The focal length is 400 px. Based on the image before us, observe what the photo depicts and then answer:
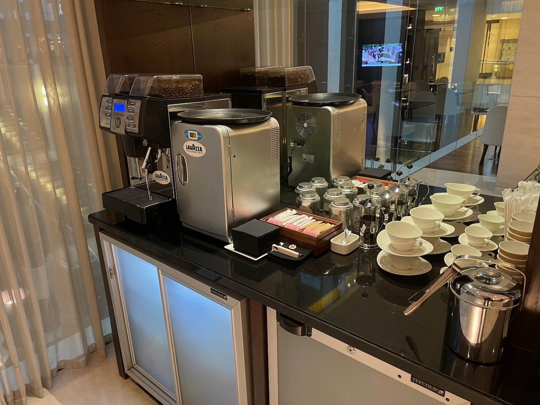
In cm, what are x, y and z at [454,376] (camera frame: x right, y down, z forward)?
(41, 38, 88)

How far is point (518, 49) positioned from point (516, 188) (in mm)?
1693

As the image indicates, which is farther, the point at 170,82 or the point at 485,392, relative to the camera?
the point at 170,82

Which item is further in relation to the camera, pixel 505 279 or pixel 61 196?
pixel 61 196

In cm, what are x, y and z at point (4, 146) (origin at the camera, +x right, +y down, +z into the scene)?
(-115, -24, 174)

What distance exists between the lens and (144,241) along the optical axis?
1592 mm

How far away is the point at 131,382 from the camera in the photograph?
2170 millimetres

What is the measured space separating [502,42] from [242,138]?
10.4ft

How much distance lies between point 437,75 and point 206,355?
349cm

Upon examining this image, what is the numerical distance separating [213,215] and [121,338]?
96cm

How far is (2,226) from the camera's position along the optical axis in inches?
70.4

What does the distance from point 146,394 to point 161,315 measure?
635 mm

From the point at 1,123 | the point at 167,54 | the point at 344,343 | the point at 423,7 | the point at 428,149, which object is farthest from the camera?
the point at 428,149

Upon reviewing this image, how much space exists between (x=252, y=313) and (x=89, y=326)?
1.44m

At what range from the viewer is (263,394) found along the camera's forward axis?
1424 millimetres

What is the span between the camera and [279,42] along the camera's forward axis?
287cm

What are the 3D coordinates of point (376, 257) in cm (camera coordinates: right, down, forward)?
(37, 19, 139)

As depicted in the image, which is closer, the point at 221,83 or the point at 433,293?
the point at 433,293

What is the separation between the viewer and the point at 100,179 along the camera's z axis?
2100 millimetres

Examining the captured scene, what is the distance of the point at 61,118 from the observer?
191cm

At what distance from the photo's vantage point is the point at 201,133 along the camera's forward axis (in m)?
1.45

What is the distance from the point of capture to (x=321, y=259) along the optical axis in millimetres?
1426

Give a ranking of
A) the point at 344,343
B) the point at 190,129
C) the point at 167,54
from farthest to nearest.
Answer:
the point at 167,54 > the point at 190,129 > the point at 344,343
